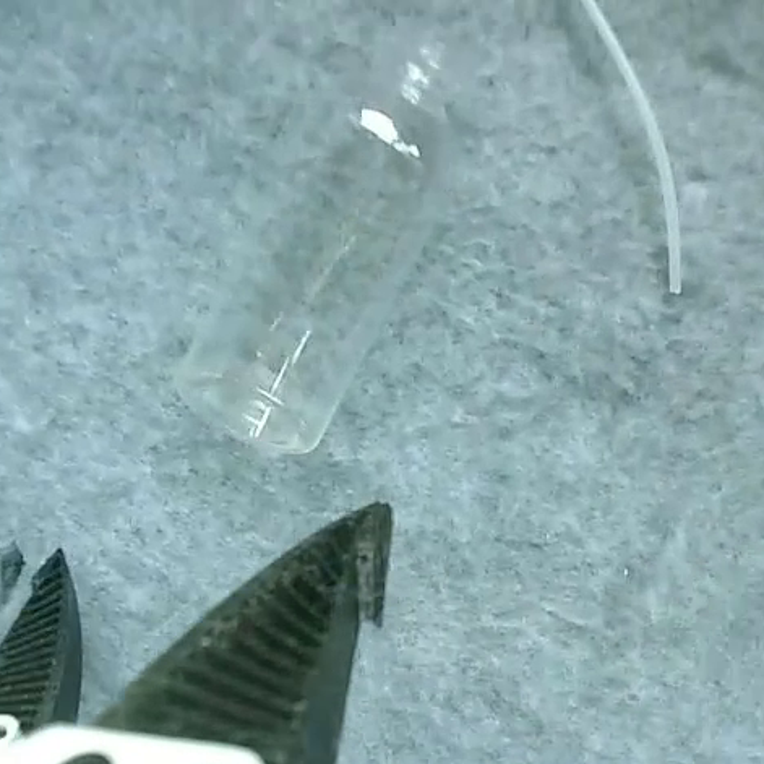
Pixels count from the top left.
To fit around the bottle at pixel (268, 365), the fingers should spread 3.8 centimeters.
